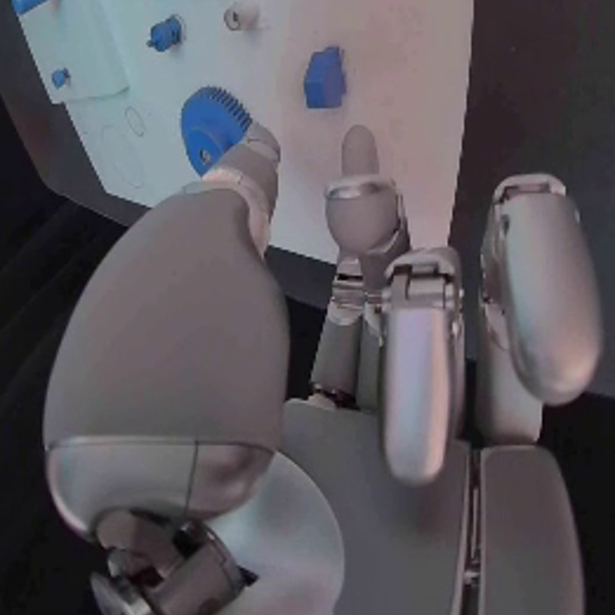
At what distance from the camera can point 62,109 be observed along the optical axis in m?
0.264

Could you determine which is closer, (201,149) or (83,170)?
(201,149)

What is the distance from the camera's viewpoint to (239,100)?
0.529 ft

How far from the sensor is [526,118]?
0.347ft

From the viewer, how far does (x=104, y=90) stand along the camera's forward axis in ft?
0.628

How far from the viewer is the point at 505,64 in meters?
0.095

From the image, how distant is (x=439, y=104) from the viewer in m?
0.116

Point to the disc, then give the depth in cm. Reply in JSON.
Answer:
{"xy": [213, 133], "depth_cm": 16.6}

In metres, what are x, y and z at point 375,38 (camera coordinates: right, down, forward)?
(0.029, -0.086, 0.109)

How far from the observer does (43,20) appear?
0.160 metres

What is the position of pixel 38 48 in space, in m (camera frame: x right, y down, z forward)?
(-0.248, -0.173, 0.185)

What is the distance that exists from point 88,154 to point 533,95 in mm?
411

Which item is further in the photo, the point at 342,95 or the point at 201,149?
the point at 201,149

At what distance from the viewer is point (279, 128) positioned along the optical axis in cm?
16.3

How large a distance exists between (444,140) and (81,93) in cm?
28.0

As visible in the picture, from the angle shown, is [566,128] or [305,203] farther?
[305,203]

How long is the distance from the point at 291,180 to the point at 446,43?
11.2 centimetres
